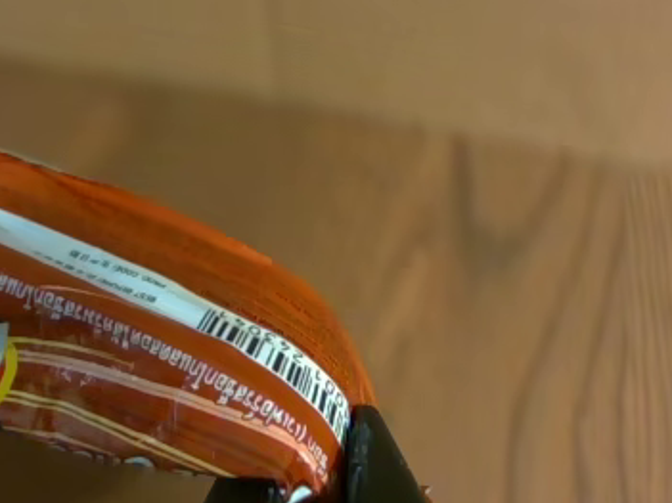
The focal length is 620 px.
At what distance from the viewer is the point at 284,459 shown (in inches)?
2.80

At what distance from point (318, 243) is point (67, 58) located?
0.226 meters

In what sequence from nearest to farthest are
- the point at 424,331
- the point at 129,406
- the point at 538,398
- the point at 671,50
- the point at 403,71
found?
the point at 129,406
the point at 538,398
the point at 424,331
the point at 671,50
the point at 403,71

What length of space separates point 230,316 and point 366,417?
0.027 meters

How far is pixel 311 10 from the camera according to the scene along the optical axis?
0.338 meters

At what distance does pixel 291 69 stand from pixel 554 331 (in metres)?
0.211

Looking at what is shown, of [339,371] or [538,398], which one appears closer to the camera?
[339,371]

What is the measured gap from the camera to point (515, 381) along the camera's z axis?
27.6 cm

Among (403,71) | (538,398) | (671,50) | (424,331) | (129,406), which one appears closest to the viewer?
(129,406)

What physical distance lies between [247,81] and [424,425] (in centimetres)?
23.7

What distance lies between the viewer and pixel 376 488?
2.74 inches

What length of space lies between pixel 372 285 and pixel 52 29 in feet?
0.880

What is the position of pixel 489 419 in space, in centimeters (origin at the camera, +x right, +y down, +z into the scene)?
(6.4, 7.1, 26.5)

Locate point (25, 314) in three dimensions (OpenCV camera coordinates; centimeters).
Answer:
(-3.3, 0.7, 6.6)

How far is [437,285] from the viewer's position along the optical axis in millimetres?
307

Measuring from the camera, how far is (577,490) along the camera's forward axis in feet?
0.811

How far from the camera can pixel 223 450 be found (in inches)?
2.73

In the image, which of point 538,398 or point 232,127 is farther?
point 232,127

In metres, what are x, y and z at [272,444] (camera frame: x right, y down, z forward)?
(-0.007, 0.022, 0.071)

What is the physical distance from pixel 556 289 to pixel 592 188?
77 mm

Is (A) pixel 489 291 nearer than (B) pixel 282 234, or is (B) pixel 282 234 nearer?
(A) pixel 489 291

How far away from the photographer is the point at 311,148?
36.8 centimetres

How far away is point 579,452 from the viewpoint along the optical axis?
256mm
